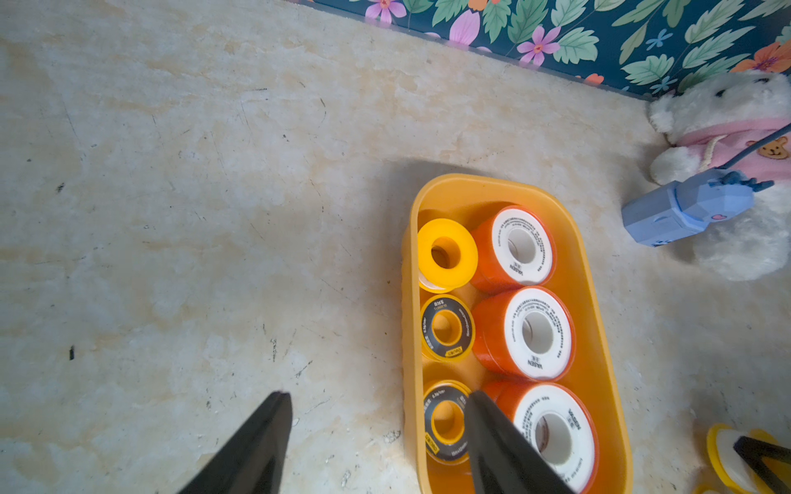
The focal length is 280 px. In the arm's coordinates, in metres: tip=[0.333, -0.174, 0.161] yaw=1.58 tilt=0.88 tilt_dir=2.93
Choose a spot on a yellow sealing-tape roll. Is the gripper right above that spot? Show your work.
Yellow sealing-tape roll: at (446, 244)
Spot straight below the gripper: (339, 381)
Offset right in the image ≈ 0.085 m
Offset up in the image ≈ 0.106 m
Image right, in the arm's axes = (cos(yaw), sin(yaw)) = (cos(1.58), sin(1.58)) = (-0.009, 1.000)
Image up, in the arm's axes = (-sin(yaw), cos(yaw)) = (-1.000, -0.009)
Move = offset right × image right + offset up × image up = 0.085 × (-0.009, 1.000) + 0.106 × (-1.000, -0.009) = (-0.107, 0.084) m
Target = tip + move = (0.333, -0.174) + (-0.107, 0.084) = (0.226, -0.090) m
Length of the move = √((-0.107)² + 0.084²) = 0.136 m
Lined up (within 0.02 m)? 0.136 ≥ 0.02, so no
